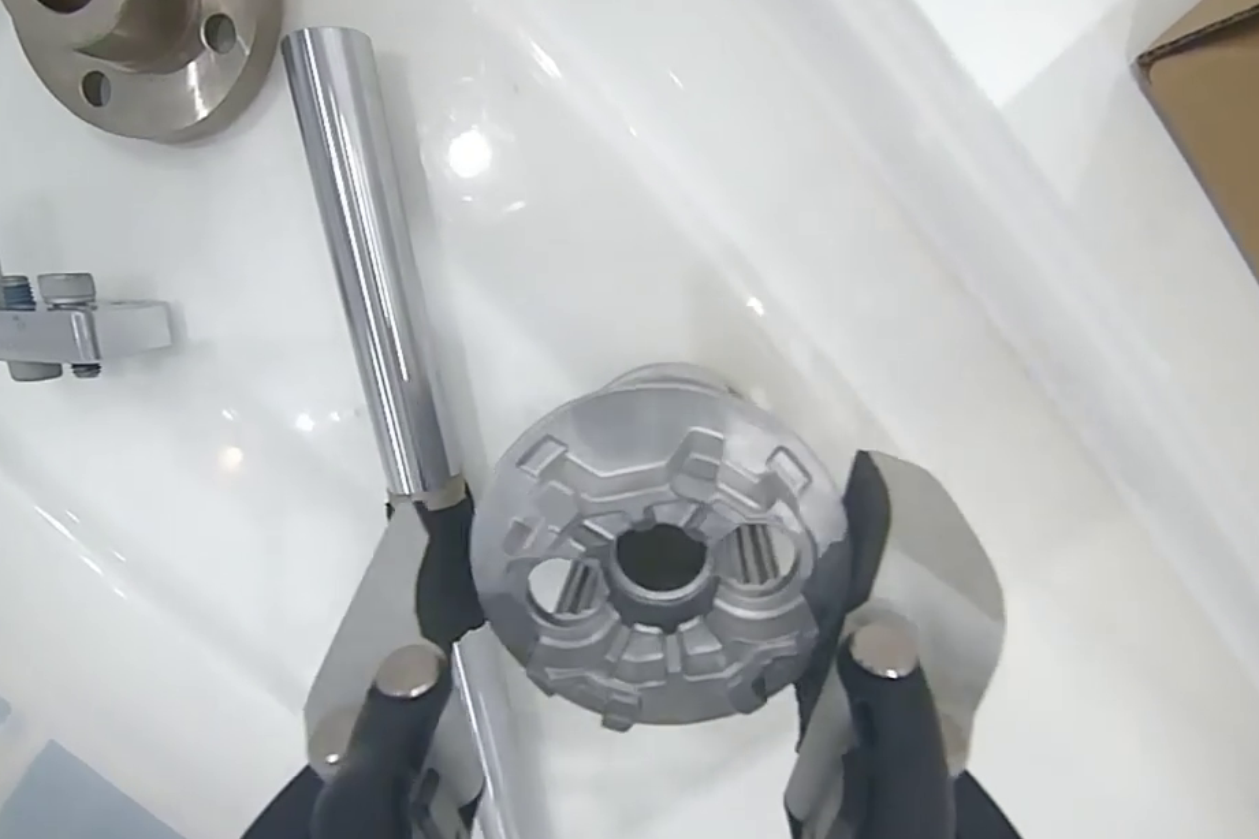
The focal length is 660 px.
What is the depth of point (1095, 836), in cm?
19.6
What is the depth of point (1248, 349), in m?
0.149
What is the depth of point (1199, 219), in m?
0.142
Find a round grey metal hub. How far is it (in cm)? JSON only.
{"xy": [658, 537], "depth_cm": 10.8}
